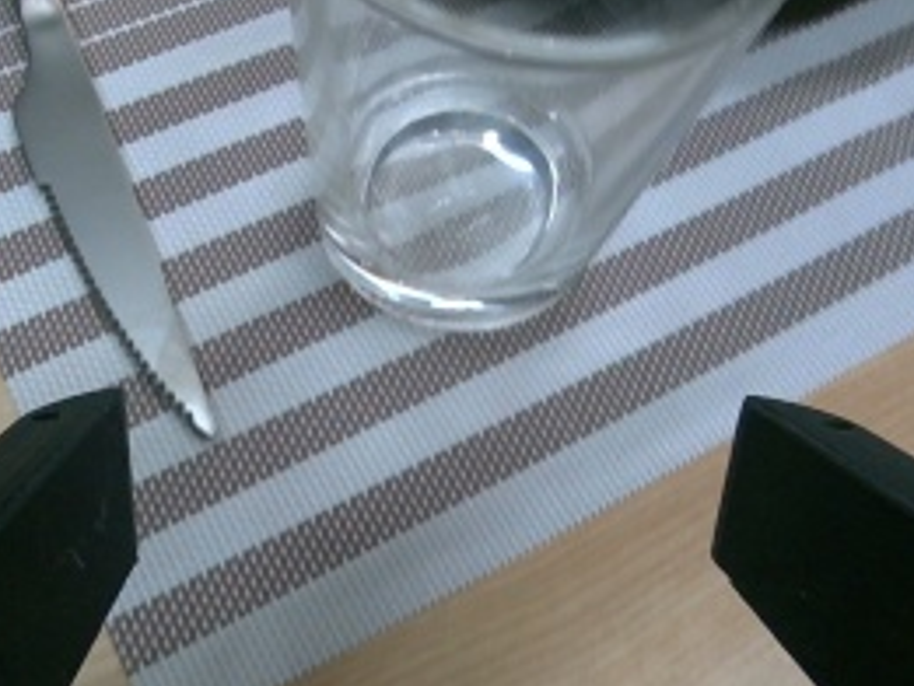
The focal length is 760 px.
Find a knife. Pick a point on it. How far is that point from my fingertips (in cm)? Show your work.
Where the fingertips would meet: pixel (422, 464), depth ~ 11.4 cm
Knife: pixel (96, 218), depth ~ 17.2 cm
Ahead = object depth - fingertip depth = 17.2 - 11.4 = 5.8 cm
Right of the fingertips ~ -6.9 cm
Down from the fingertips ~ -5.2 cm
Total distance = sqrt(ahead**2 + right**2 + down**2) = sqrt(5.8**2 + (-6.9)**2 + (-5.2)**2) = 10.4 cm
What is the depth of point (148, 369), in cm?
16.1
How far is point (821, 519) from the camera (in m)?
0.080
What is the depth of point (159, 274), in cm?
16.8
